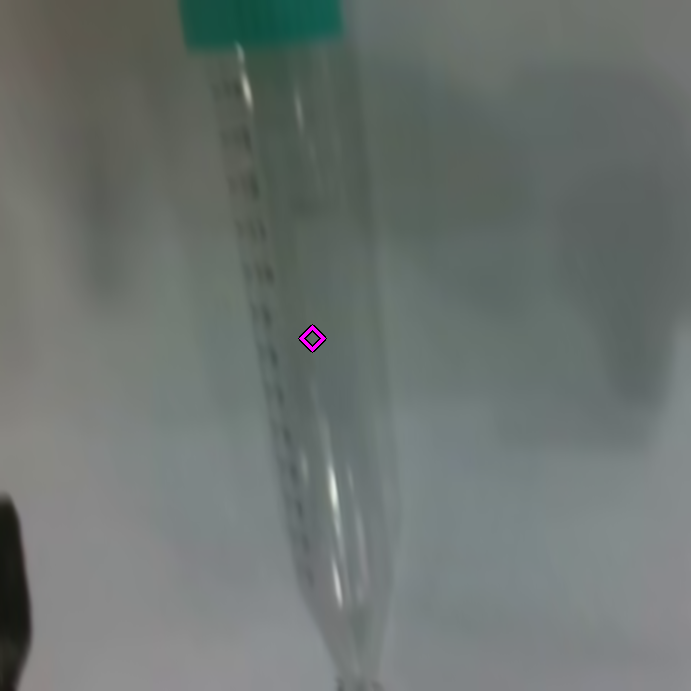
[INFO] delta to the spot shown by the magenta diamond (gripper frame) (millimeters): 8 to the left, 13 up, 41 forward
